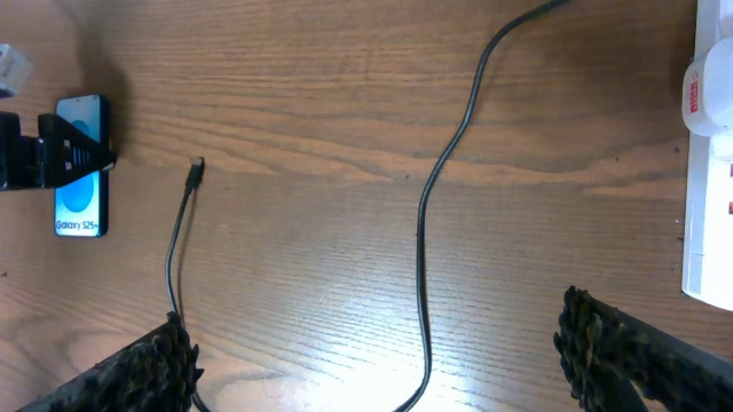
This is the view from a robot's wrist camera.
In a selfie-style mirrored version of this photo, is the phone near column 83, row 196 on the right side?
(1) yes (2) no
-> (1)
If the connector near column 195, row 179 is towed to the left on screen, is it being pulled toward the phone near column 83, row 196?
(1) no (2) yes
-> (2)
Say someone nudges the connector near column 195, row 179 straight away from the middle of the picture. Would it slide right or left?
(1) left (2) right
-> (1)
